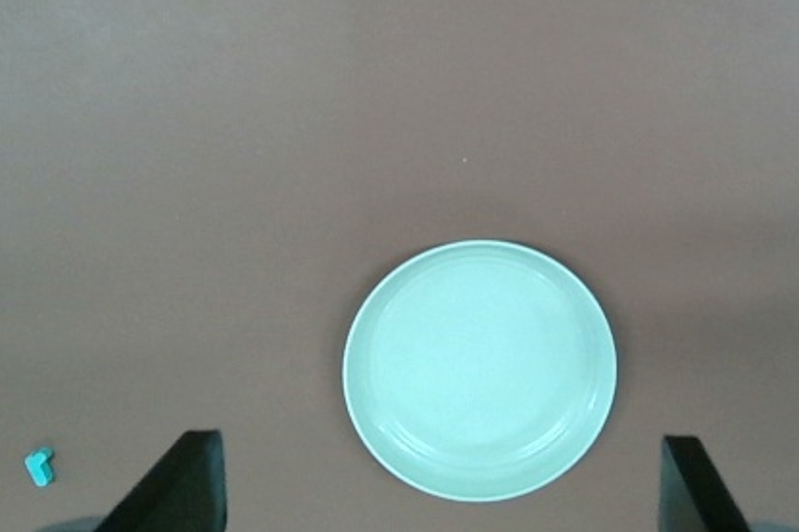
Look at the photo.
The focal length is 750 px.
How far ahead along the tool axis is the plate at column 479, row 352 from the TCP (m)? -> That'd be 0.383 meters.
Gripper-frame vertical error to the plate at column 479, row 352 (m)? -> Go 0.113 meters down.
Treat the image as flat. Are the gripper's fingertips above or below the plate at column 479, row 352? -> In the image, the gripper's fingertips are below the plate at column 479, row 352.
